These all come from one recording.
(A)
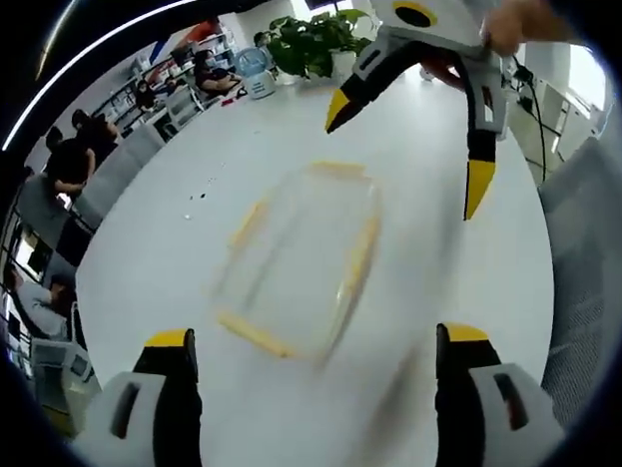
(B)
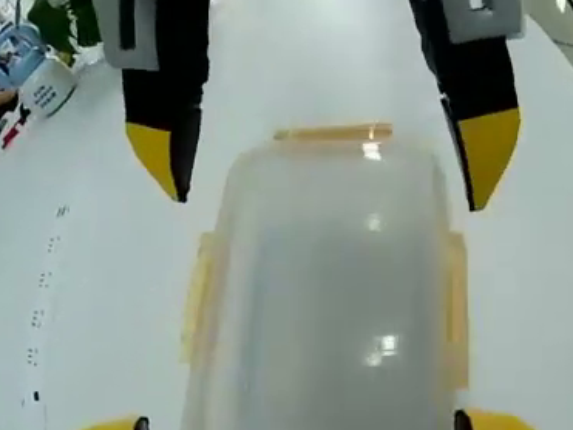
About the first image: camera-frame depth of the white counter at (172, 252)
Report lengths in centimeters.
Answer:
About 30.8 cm.
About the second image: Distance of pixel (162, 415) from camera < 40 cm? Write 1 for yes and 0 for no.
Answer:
1
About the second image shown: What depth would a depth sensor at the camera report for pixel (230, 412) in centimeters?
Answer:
Somewhere near 17.6 cm.
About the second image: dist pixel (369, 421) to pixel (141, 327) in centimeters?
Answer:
I get 17.6 cm.
